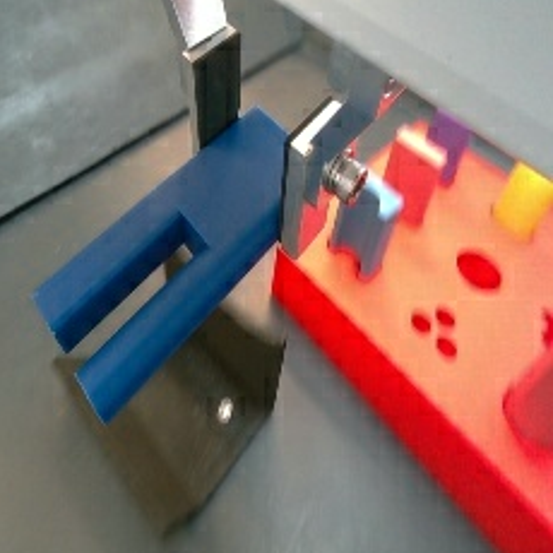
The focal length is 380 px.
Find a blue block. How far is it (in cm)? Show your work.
Pixel: (364, 229)
Edge pixels: (336, 215), (390, 235)
Size in the image = √((390 − 336)² + (235 − 215)²) = 58 px
True size ≈ 4.2 cm
Depth = focal length × true size ÷ size in the image = 380 × 4.2 ÷ 58 = 27.5 cm
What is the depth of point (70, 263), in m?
0.13
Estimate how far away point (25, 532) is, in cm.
23.6
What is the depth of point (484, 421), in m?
0.23
